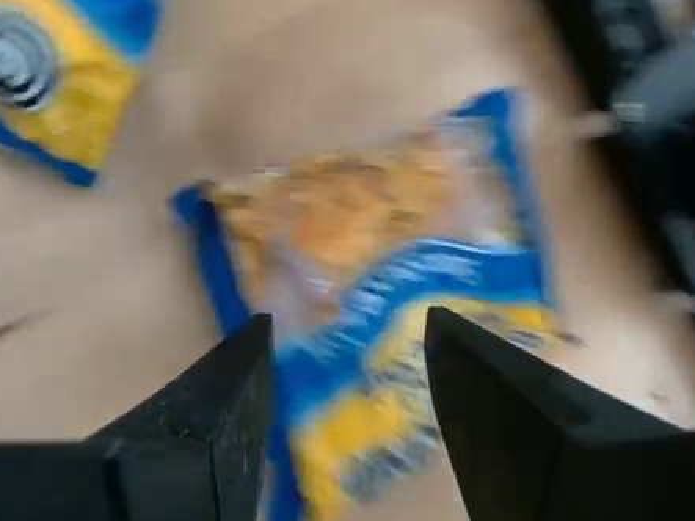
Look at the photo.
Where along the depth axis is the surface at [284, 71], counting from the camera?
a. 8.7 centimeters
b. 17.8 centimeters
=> b.
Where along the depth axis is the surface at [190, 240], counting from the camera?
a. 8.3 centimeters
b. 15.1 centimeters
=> b.
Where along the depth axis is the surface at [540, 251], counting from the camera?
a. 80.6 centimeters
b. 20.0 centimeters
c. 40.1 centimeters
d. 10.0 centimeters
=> b.
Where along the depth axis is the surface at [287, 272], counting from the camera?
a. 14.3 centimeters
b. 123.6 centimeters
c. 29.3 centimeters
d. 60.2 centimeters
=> a.
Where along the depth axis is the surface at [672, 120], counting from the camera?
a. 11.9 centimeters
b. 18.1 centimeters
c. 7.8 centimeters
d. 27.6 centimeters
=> d.
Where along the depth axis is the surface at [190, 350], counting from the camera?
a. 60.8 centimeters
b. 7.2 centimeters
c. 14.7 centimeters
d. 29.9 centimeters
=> c.
